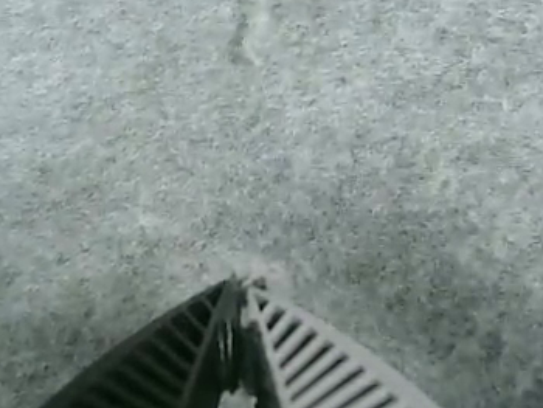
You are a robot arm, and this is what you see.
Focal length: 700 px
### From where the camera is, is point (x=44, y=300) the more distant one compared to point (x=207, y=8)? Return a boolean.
False

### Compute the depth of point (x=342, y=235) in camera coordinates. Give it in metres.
Roughly 0.216 m.

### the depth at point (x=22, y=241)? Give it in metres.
Roughly 0.235 m.

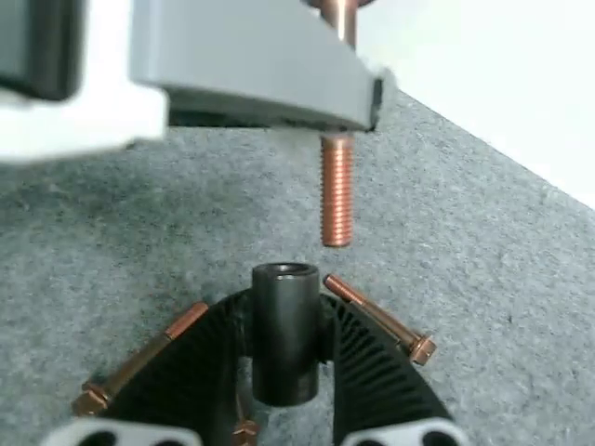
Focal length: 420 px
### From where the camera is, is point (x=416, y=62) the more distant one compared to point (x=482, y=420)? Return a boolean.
True

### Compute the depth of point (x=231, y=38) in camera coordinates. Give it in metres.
Roughly 0.061 m.

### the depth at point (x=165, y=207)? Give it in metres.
Roughly 0.273 m.

